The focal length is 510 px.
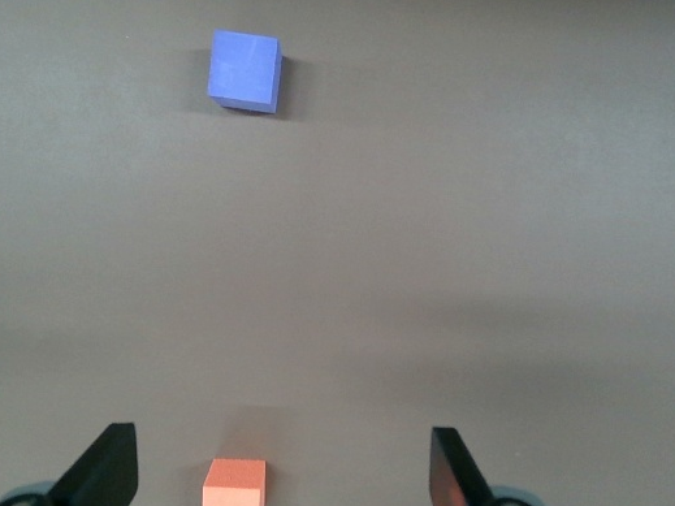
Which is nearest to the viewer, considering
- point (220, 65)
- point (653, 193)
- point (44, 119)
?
point (220, 65)

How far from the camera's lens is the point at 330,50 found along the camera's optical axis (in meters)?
0.52

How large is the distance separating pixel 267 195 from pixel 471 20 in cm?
28.1

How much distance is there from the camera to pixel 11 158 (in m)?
0.52

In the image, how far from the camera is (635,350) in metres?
0.58

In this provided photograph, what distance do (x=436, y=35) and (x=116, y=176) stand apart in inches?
14.48

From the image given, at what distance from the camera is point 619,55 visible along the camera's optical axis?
0.54m

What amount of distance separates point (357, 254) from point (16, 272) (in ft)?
1.22

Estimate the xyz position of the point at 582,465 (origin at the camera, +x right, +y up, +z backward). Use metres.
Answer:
(0.288, -0.250, -0.597)

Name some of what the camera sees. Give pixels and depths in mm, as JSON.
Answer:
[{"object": "orange block", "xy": [233, 500], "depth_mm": 522}, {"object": "purple block", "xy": [246, 69], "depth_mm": 463}]

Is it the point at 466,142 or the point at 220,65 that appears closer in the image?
the point at 220,65

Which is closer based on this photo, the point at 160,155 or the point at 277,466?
the point at 160,155

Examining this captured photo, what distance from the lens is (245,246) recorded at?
544mm

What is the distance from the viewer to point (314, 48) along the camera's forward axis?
20.51 inches

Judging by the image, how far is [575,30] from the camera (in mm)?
532

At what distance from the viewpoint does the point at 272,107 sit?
1.630 feet

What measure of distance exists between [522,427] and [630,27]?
0.45 m

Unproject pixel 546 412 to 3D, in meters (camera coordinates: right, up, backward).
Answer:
(0.242, -0.185, -0.586)
